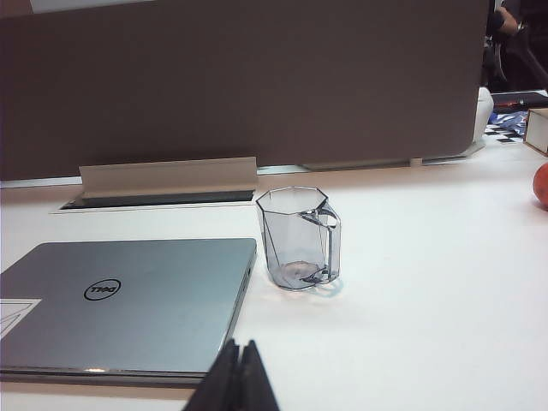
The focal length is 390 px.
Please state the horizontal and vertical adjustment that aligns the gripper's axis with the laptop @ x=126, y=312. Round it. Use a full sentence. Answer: Move the gripper 15 cm to the left and 23 cm down.
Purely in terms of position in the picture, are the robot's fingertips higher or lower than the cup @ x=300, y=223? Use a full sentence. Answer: In the picture, the robot's fingertips appear lower than the cup @ x=300, y=223.
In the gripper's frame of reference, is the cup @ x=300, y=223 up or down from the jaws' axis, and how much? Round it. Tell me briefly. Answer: Move 15 cm down.
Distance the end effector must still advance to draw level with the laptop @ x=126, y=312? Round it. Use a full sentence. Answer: Along the tool axis, the laptop @ x=126, y=312 sits beyond the tool tip by 22 cm.
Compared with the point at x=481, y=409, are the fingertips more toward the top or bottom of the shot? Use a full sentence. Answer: The fingertips are closer to the top edge than the point at x=481, y=409.
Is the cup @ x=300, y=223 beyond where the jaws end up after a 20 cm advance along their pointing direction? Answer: Yes.
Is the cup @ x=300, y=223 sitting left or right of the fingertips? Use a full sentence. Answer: The side of the gripper that the cup @ x=300, y=223 is on is the right.
